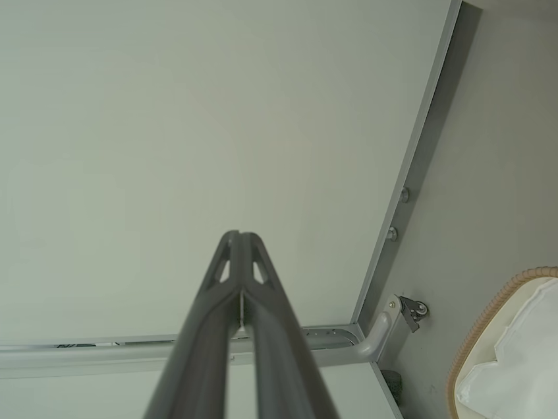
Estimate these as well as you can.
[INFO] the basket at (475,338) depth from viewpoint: 455 millimetres.
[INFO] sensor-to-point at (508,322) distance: 434 millimetres.
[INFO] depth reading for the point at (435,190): 752 millimetres.
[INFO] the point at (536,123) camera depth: 531 millimetres.
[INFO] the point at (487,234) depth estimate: 621 millimetres.
